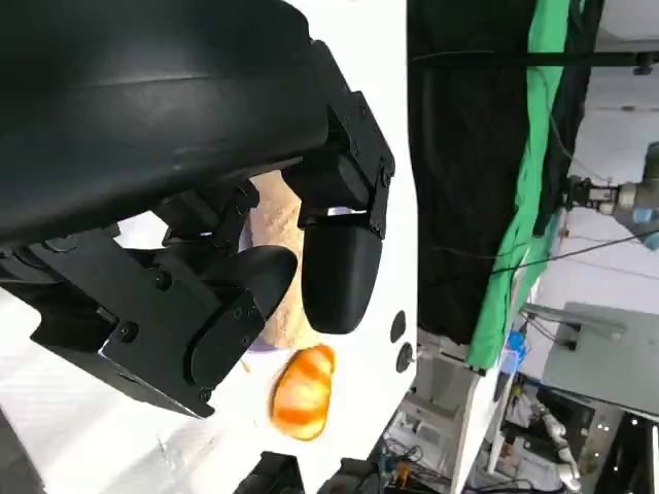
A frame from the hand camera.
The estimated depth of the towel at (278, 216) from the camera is 308 mm.
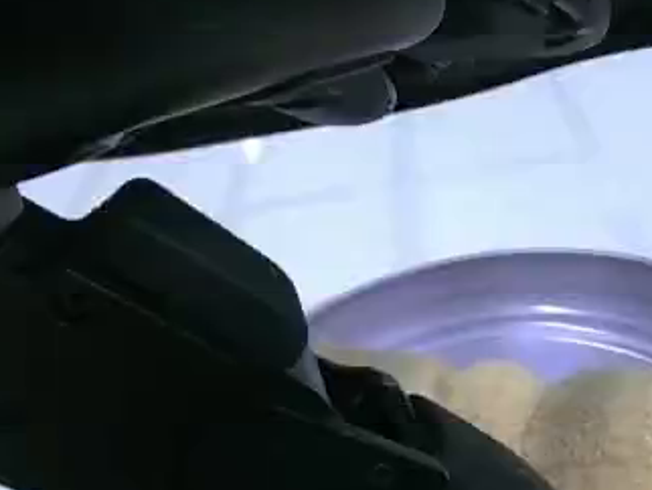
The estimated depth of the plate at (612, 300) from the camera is 259 mm.
